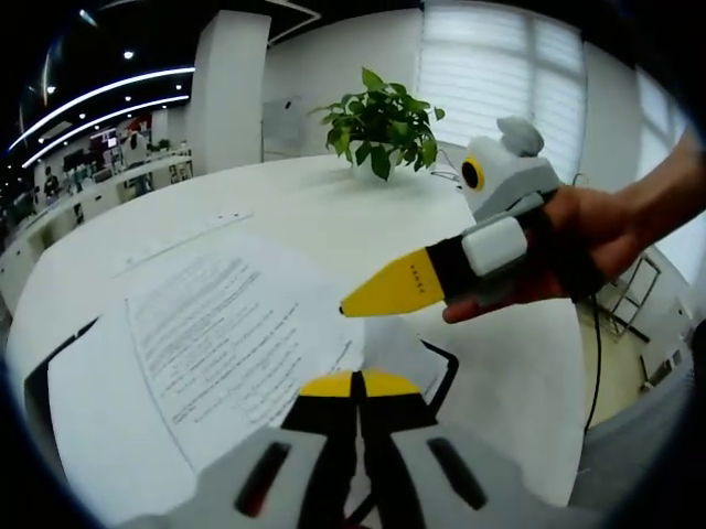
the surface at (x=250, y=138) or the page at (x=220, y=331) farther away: The surface at (x=250, y=138).
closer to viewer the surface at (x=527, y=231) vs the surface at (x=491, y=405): The surface at (x=527, y=231).
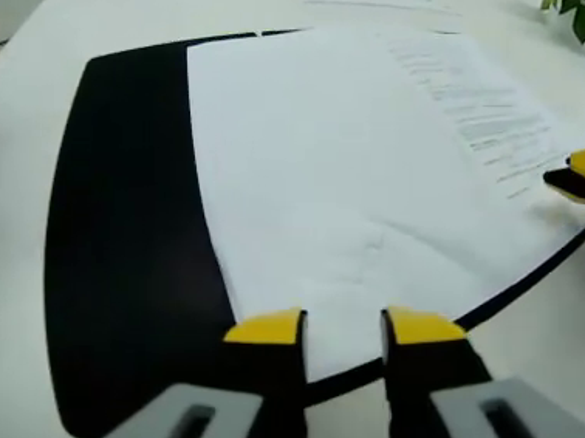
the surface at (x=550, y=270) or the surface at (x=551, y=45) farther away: The surface at (x=551, y=45).
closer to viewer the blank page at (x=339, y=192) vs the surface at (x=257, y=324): The surface at (x=257, y=324).
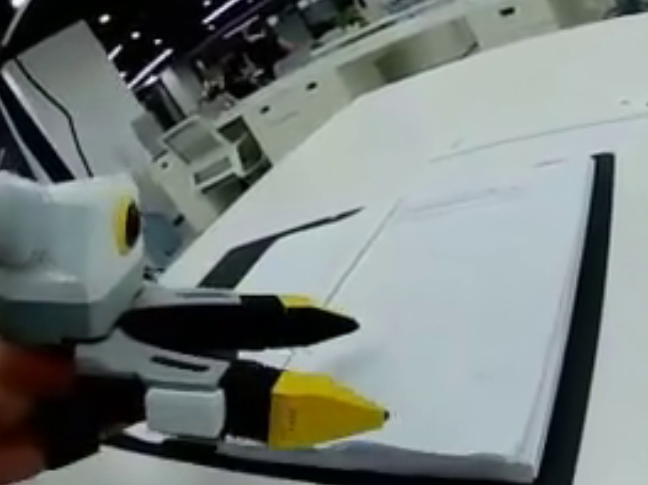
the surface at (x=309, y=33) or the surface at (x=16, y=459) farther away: The surface at (x=309, y=33).
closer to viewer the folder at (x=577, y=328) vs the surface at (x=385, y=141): The folder at (x=577, y=328).
